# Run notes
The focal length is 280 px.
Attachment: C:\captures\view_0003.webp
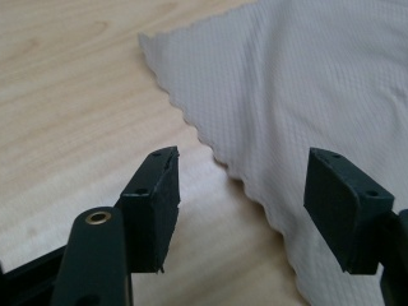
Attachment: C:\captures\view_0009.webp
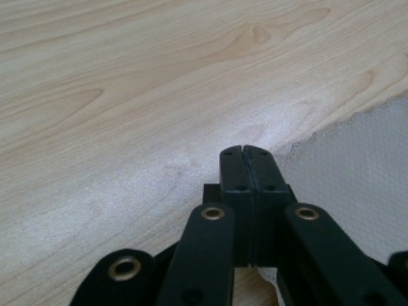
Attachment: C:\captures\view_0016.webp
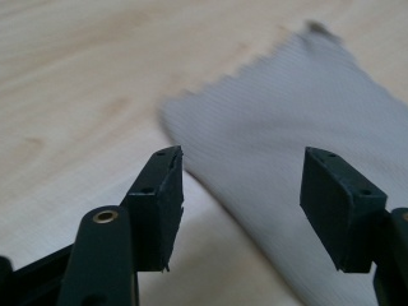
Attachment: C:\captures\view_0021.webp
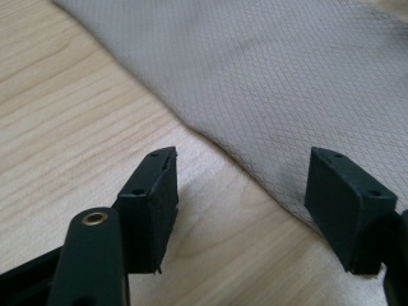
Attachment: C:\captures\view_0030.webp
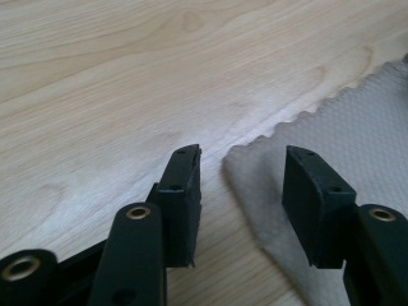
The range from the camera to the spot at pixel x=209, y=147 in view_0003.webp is 14 cm.
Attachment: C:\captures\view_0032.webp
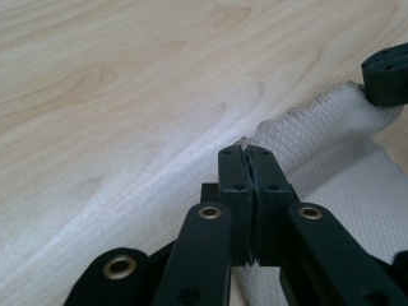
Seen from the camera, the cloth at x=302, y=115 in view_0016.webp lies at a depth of 16 cm.
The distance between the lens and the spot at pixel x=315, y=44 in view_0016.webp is 18 cm.
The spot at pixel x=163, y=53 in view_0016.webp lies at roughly 18 cm from the camera.
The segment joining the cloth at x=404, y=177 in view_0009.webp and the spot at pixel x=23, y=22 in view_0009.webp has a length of 24 cm.
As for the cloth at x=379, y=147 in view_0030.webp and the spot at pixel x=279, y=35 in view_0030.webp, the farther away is the spot at pixel x=279, y=35 in view_0030.webp.
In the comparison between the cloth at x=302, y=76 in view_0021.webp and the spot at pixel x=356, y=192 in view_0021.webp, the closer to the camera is the spot at pixel x=356, y=192 in view_0021.webp.
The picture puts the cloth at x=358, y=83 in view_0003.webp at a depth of 16 cm.
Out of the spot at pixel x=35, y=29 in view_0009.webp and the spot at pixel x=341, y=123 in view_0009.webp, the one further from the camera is the spot at pixel x=35, y=29 in view_0009.webp.
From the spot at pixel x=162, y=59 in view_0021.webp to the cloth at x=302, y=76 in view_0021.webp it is 7 cm.
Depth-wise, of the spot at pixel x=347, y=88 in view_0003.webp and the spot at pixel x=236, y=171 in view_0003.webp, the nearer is the spot at pixel x=236, y=171 in view_0003.webp.
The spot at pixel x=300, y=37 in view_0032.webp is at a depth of 21 cm.
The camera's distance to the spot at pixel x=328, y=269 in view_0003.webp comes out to 11 cm.
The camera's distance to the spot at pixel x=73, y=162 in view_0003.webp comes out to 13 cm.
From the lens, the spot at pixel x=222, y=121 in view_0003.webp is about 14 cm away.
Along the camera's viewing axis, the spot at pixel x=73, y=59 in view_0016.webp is 18 cm out.
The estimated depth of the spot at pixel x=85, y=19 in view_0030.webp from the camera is 15 cm.
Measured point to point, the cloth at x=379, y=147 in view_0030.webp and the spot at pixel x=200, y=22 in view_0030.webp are 11 cm apart.
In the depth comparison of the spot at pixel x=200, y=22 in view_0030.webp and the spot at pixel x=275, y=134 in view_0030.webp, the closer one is the spot at pixel x=275, y=134 in view_0030.webp.
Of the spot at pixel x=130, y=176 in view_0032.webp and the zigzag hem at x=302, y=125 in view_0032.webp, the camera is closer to the zigzag hem at x=302, y=125 in view_0032.webp.
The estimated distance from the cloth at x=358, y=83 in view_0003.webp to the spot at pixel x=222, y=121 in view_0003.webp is 9 cm.
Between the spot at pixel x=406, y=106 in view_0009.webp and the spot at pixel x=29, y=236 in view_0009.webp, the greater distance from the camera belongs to the spot at pixel x=406, y=106 in view_0009.webp.
